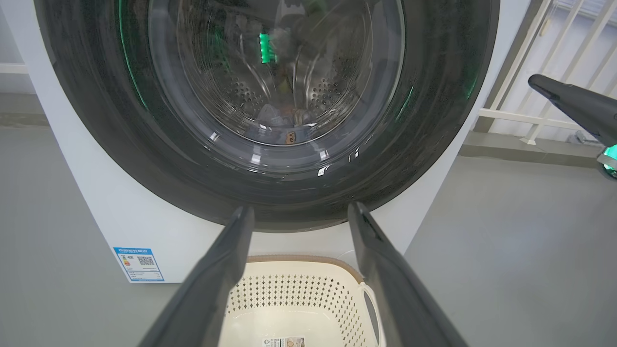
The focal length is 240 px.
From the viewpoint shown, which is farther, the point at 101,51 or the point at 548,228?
the point at 548,228

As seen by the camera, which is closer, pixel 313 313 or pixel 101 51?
pixel 101 51

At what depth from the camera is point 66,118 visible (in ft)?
0.897

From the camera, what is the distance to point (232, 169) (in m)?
0.333

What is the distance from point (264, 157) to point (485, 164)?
125.0 cm

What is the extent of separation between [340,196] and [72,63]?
1.108ft

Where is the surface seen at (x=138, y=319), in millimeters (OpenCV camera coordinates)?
(-324, 280, 440)

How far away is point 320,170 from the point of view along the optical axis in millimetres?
354

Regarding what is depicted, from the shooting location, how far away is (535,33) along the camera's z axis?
3.193 ft

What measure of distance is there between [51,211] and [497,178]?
162.0 cm

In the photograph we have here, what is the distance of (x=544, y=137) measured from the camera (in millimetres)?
1234

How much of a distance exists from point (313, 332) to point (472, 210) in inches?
28.09

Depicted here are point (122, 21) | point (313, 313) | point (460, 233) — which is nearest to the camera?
point (122, 21)

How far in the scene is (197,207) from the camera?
0.332m

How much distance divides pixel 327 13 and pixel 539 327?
0.767 meters

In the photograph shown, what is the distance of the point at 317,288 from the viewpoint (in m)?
0.479

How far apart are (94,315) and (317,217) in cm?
47.6

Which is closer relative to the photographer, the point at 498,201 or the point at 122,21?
the point at 122,21

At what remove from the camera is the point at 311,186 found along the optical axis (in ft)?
1.147

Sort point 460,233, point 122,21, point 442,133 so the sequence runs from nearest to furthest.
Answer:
point 122,21 < point 442,133 < point 460,233

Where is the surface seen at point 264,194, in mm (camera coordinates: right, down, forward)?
(-63, 31, 343)

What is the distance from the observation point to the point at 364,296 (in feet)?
1.300

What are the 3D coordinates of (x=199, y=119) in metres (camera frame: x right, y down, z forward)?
(-0.147, -0.072, 0.314)
